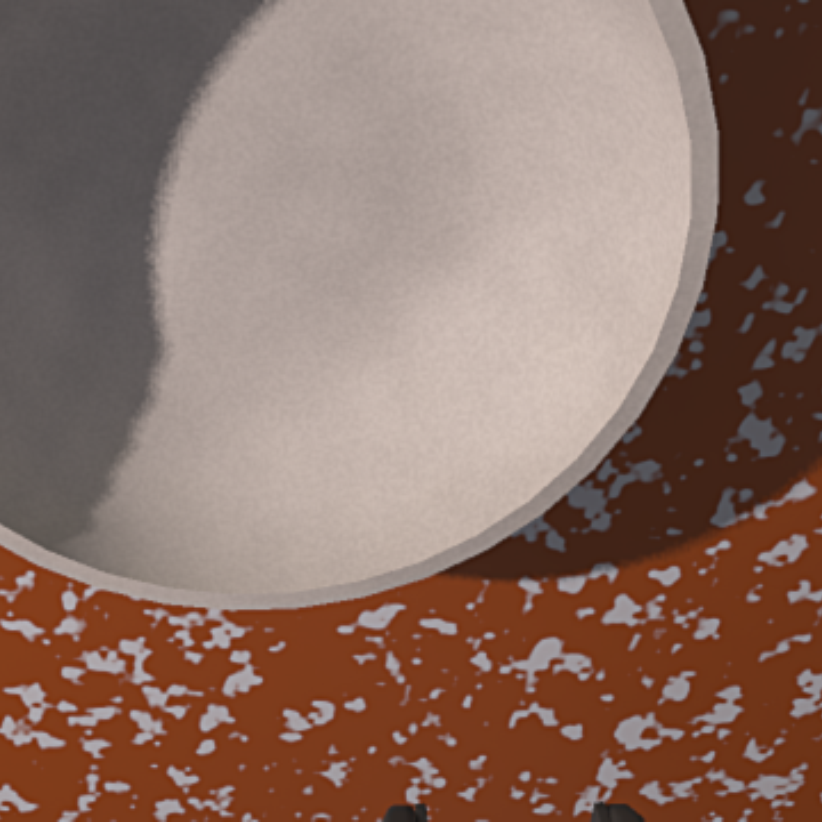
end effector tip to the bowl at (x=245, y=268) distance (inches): 3.3
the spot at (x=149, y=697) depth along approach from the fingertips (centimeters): 8.1
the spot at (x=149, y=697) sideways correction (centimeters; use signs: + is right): -4.5
